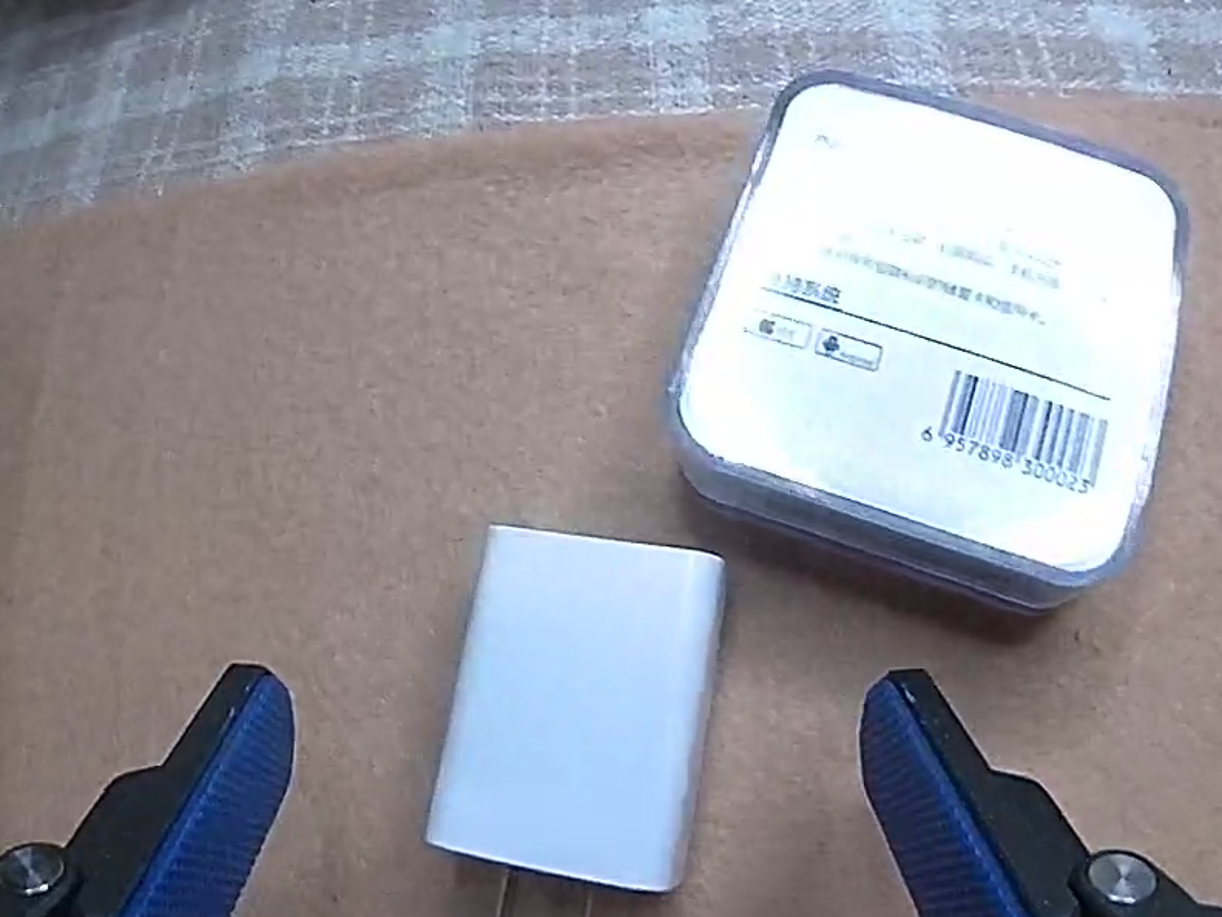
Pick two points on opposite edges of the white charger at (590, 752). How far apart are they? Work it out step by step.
True size ~ 3.4 cm
Opposite edges: (449, 731), (699, 769)
Size in pixels = sqrt((699 - 449)**2 + (769 - 731)**2) = 253 px
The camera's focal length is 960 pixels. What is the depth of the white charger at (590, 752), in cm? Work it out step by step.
Depth = focal length * true size / size in pixels = 960 * 3.4 / 253 = 12.9 cm
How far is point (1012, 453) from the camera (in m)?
0.118
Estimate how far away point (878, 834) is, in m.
0.128
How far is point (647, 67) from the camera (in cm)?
18.2
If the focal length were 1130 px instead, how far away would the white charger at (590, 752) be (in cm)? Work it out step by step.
Depth = focal length * true size / size in pixels = 1130 * 3.4 / 253 = 15.2 cm
